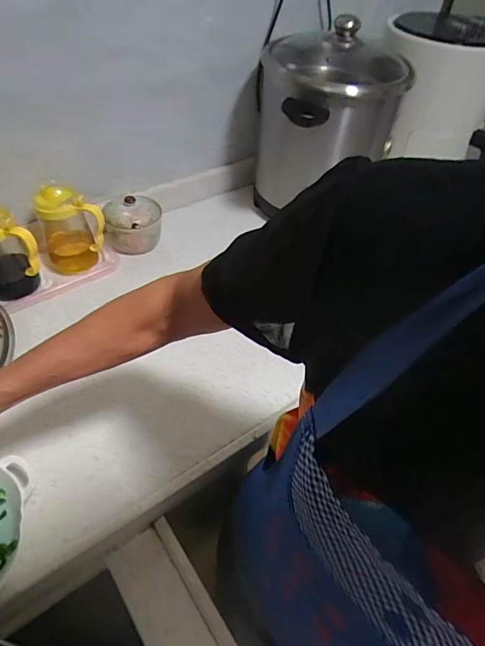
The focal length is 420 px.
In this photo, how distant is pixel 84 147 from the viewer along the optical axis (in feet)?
2.533

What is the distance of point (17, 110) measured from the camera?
2.168 feet

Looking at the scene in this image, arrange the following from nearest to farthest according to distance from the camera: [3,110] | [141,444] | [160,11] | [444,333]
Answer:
[444,333] → [141,444] → [3,110] → [160,11]

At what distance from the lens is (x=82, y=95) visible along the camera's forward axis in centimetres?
70.6

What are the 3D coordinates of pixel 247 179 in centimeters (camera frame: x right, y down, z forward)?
(1.1, -34.8, 102.2)

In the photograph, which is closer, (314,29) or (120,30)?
(120,30)

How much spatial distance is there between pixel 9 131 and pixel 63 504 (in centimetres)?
57.5

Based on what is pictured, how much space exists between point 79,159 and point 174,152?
202mm

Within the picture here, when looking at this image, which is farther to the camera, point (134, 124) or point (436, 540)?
point (134, 124)

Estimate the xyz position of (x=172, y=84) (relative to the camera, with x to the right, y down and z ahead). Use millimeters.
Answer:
(-133, -451, 797)

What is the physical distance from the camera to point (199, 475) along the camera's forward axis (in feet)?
1.804

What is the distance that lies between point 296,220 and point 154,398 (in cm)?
43.4

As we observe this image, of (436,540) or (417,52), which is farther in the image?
(417,52)

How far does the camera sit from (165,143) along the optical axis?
86.9cm

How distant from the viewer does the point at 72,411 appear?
0.608 metres

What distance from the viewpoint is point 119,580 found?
1.684ft

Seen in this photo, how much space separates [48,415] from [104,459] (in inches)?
4.36

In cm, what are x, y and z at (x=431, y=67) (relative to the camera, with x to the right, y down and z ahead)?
(36.8, -49.5, 81.8)

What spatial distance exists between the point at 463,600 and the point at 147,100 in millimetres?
850

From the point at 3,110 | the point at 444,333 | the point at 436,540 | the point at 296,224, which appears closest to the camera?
the point at 444,333

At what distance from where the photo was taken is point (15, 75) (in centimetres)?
62.7

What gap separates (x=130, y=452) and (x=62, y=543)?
0.423 ft

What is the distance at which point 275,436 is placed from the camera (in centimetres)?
45.5
